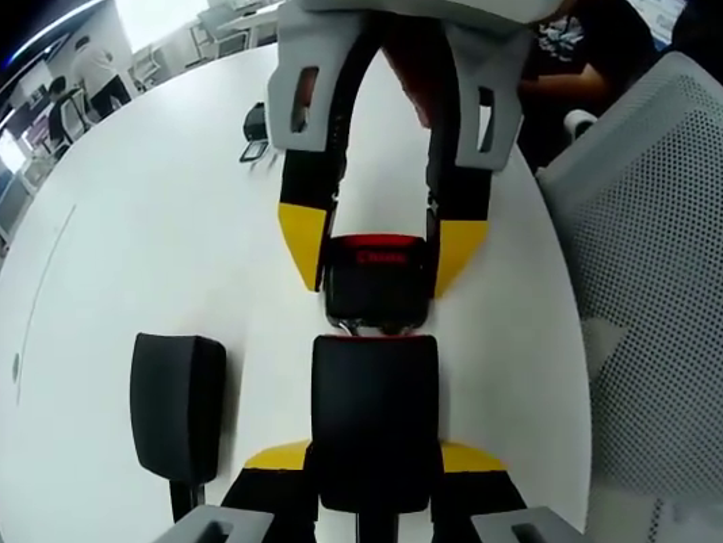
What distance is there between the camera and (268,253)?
0.164m

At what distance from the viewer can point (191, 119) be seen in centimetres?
27.7

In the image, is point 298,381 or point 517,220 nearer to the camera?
point 298,381

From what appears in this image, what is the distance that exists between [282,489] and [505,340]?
122 mm

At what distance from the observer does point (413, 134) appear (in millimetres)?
214

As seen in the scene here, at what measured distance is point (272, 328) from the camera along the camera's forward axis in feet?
0.464

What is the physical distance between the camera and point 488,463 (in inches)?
2.73

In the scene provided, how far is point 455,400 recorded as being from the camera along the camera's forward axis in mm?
119

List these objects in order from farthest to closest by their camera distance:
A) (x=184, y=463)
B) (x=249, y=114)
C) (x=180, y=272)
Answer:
1. (x=249, y=114)
2. (x=180, y=272)
3. (x=184, y=463)

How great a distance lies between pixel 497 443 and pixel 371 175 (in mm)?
178

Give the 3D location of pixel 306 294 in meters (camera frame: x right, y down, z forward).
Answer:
(-0.029, 0.012, 0.149)

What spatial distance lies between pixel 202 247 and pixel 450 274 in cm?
15.5

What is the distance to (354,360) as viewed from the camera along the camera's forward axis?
10.1 cm

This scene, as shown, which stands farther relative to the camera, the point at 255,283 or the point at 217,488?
the point at 255,283

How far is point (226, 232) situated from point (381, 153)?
123mm

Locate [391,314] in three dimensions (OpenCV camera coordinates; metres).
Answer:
(0.013, 0.019, 0.125)

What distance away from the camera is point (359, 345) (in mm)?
104

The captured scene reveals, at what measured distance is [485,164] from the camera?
0.337 ft

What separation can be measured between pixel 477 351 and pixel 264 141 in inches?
8.73

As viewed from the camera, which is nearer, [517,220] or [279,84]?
[279,84]

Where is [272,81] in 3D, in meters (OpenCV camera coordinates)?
(-0.034, -0.074, 0.089)

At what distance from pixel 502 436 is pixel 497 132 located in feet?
0.443

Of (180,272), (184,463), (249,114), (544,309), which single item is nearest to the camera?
(184,463)
